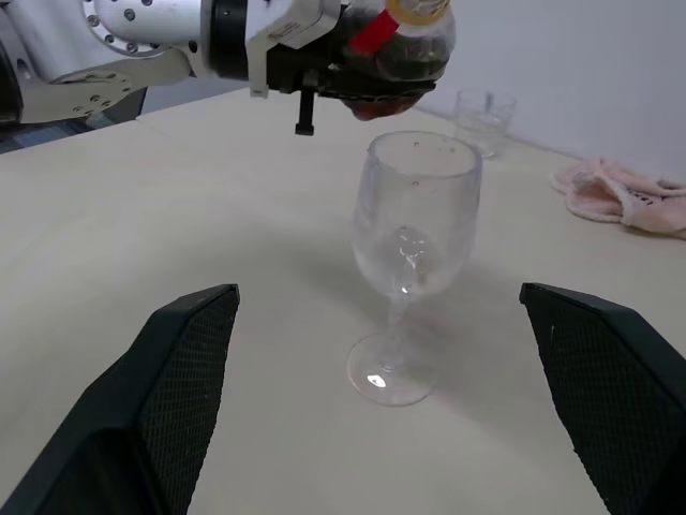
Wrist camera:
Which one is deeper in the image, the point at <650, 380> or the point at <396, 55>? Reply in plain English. Between the point at <396, 55> and the point at <650, 380>, the more distant from the lens is the point at <396, 55>.
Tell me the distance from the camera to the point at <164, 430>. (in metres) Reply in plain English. In this image, the depth of the point at <164, 430> is roughly 0.064 m.
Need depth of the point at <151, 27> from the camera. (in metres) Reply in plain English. The scene depth at the point at <151, 27> is 0.225 m.
